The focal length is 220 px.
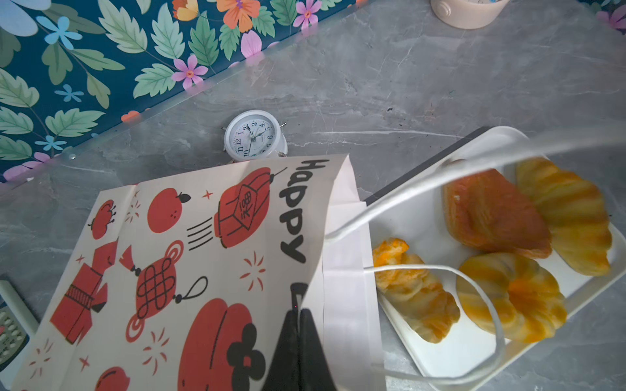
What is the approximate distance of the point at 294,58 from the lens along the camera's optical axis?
0.397m

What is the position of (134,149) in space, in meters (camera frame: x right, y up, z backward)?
(-0.275, 0.076, -0.362)

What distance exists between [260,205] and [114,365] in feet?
0.452

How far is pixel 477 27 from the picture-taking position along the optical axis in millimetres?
391

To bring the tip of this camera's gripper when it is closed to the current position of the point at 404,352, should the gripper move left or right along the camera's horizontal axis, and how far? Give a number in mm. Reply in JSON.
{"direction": "right", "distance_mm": 127}

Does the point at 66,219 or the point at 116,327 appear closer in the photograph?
the point at 116,327

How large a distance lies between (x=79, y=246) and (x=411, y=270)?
0.356 m

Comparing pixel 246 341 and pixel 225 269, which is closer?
pixel 246 341

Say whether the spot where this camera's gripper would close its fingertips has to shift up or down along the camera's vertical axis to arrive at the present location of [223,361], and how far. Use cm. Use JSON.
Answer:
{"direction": "down", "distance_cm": 2.7}

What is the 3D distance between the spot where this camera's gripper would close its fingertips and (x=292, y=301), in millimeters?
10

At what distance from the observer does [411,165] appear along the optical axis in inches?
12.96

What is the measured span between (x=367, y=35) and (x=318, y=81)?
133mm

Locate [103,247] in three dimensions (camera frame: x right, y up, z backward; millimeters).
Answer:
(-190, -45, -210)

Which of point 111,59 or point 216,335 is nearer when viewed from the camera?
point 216,335

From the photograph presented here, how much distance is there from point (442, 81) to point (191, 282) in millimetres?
451

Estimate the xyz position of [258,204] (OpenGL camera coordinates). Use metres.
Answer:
(-0.029, -0.004, -0.148)

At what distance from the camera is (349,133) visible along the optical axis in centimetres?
34.9

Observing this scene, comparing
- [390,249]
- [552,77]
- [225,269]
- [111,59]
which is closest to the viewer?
[225,269]

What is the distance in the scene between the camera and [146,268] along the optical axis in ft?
0.570

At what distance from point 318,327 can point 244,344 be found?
0.076m

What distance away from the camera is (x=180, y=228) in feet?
0.586

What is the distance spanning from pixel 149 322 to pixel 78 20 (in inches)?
14.29

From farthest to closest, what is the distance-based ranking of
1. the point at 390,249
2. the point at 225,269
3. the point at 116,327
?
1. the point at 390,249
2. the point at 116,327
3. the point at 225,269

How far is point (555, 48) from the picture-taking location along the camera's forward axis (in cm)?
37.2

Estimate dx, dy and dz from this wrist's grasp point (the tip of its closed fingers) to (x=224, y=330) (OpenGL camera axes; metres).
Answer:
(-0.040, -0.017, -0.025)

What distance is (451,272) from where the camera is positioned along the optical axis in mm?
282

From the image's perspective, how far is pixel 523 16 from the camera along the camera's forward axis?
1.295 ft
